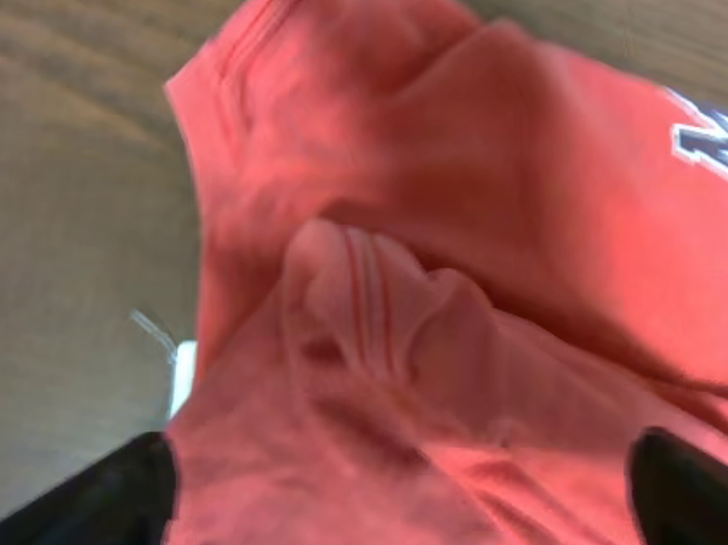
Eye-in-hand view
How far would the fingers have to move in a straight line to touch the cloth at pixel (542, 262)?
4.3in

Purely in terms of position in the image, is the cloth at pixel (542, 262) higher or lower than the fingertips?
higher

